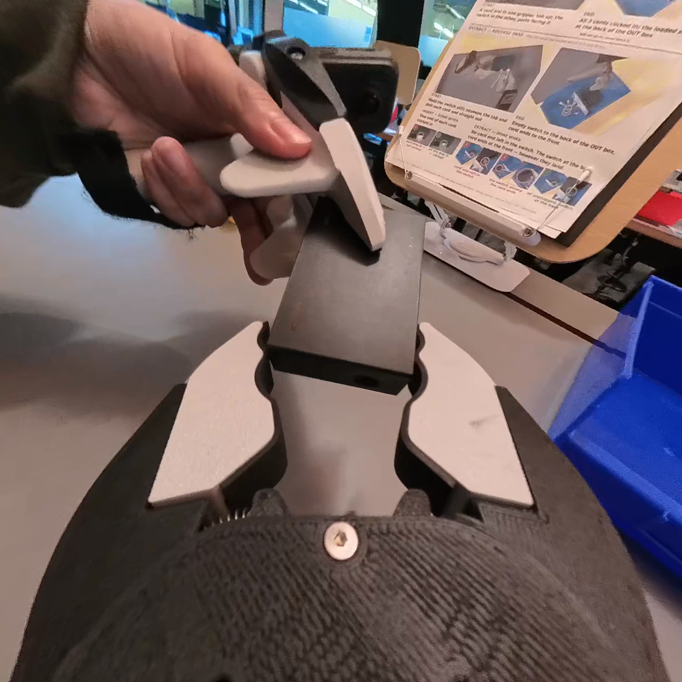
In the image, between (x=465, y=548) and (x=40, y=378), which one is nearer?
(x=465, y=548)

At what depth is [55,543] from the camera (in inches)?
5.52

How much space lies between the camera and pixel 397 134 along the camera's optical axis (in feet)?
1.499

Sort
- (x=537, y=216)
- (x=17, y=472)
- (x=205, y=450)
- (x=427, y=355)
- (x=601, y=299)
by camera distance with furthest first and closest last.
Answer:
(x=601, y=299), (x=537, y=216), (x=17, y=472), (x=427, y=355), (x=205, y=450)

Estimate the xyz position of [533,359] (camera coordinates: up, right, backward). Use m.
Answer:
(-0.022, 0.230, -0.342)

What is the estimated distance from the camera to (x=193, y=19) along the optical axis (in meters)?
4.017

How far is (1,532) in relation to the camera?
0.455ft

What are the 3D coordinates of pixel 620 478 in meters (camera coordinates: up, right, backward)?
(-0.087, 0.178, -0.182)

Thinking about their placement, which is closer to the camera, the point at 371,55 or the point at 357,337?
the point at 357,337

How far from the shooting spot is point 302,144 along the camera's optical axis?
118 mm

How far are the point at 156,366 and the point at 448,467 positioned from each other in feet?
0.761

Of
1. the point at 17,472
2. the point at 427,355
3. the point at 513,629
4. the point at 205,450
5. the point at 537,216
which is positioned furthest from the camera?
the point at 537,216

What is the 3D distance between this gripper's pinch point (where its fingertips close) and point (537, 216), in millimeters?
355

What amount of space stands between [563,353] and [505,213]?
0.641 ft

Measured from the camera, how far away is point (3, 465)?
158 mm

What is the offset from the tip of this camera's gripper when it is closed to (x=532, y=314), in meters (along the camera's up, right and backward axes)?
(0.032, 0.287, -0.283)

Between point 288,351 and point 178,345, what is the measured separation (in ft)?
0.614

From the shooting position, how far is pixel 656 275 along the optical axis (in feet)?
3.979

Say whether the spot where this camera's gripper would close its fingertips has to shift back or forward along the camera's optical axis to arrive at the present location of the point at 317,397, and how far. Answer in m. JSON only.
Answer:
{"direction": "forward", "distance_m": 0.092}

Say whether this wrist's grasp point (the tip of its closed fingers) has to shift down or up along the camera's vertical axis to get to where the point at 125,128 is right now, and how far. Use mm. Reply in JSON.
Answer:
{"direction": "up", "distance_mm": 97}

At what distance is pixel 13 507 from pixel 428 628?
8.40 inches

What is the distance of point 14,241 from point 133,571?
408 mm

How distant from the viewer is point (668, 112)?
0.306m

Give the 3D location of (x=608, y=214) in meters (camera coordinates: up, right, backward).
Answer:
(0.148, 0.311, -0.332)

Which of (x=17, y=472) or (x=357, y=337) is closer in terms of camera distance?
(x=357, y=337)

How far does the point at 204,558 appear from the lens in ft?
0.156

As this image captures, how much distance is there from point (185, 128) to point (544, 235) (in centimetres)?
40.1
